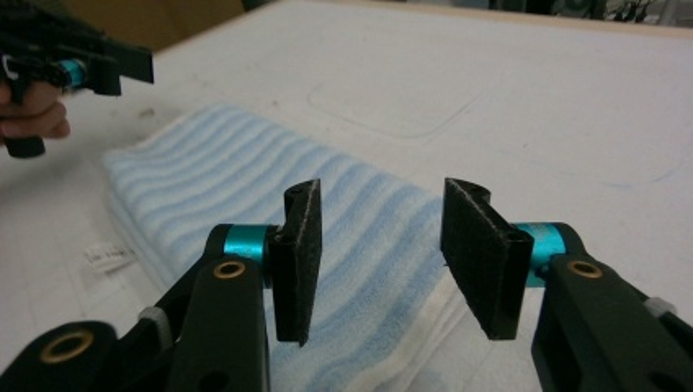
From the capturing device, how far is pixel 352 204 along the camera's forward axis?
0.692 ft

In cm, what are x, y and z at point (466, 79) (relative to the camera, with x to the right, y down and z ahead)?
(10.5, -10.1, 30.9)

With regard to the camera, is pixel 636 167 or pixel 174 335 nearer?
pixel 174 335

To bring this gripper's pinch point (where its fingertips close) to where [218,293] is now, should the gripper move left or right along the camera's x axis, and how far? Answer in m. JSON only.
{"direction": "left", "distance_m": 0.031}

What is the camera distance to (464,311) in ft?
0.528

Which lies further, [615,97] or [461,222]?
[615,97]

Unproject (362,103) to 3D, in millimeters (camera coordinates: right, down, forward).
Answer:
(14, -81, 312)

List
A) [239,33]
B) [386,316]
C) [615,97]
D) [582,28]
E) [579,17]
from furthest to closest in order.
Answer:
[579,17] → [239,33] → [582,28] → [615,97] → [386,316]

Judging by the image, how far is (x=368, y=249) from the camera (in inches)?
7.38

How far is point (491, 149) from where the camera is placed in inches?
9.34

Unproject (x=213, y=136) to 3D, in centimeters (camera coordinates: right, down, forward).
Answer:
(-11.1, -5.0, 29.7)

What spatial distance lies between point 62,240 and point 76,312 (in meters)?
0.079

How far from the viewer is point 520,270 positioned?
0.071m

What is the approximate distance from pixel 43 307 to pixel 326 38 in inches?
15.36

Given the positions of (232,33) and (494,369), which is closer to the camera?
(494,369)

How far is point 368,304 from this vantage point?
16.7cm

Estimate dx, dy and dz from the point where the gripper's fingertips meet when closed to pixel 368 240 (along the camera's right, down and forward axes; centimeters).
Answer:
(0.3, 1.8, 7.9)

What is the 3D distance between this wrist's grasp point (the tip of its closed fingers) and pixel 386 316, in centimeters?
6.9

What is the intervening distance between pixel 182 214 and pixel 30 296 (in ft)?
0.339

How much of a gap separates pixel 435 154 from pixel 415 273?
0.334ft

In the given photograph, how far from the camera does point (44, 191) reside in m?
0.308

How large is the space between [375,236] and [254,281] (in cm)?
13.2

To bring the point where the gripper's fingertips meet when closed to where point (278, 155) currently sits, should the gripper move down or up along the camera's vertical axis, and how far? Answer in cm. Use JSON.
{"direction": "up", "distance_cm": 3.6}

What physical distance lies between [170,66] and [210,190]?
0.330 m

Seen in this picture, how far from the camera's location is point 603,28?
0.329 meters

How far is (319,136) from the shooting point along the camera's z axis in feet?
0.942

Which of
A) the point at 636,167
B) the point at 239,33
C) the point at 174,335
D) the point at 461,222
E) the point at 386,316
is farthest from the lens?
the point at 239,33
